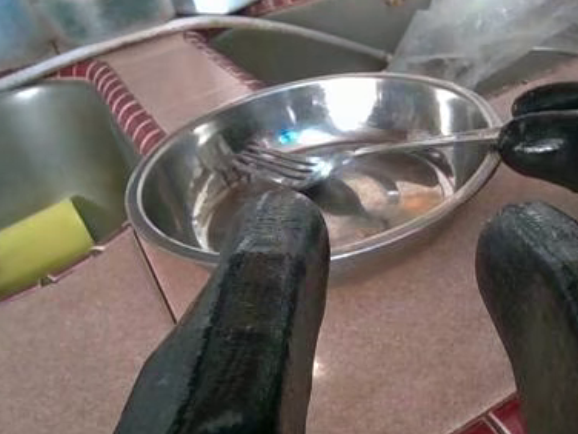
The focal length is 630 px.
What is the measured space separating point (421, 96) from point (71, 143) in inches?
14.40

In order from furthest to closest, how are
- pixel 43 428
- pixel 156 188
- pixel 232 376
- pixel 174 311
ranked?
pixel 156 188, pixel 174 311, pixel 43 428, pixel 232 376

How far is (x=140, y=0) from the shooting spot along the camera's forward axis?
0.50 metres

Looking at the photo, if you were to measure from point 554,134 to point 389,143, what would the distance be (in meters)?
0.09

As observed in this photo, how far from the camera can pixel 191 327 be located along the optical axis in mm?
71

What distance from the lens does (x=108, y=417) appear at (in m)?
0.19

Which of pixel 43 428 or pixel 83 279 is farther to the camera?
pixel 83 279

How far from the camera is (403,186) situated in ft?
0.83

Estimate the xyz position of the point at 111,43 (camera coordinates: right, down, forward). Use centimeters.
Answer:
(-14.2, -14.0, 51.0)

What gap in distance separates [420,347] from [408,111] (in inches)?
4.91

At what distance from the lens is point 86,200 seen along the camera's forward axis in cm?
57.1

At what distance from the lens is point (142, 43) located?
0.52 metres

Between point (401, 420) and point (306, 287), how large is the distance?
3.63 inches

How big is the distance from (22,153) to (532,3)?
1.489ft

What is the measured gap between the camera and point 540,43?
517 millimetres

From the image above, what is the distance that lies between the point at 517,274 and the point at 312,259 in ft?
0.10

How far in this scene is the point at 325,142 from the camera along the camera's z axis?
0.937 feet

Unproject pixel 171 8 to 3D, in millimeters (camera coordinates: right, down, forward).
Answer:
(-99, -176, 528)

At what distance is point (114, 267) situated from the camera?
25.0cm

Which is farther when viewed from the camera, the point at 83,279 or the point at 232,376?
the point at 83,279

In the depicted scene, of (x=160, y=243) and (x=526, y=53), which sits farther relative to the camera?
(x=526, y=53)

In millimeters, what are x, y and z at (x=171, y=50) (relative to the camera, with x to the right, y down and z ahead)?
(-92, -132, 494)

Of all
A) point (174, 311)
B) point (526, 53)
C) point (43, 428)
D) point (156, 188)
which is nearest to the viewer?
point (43, 428)
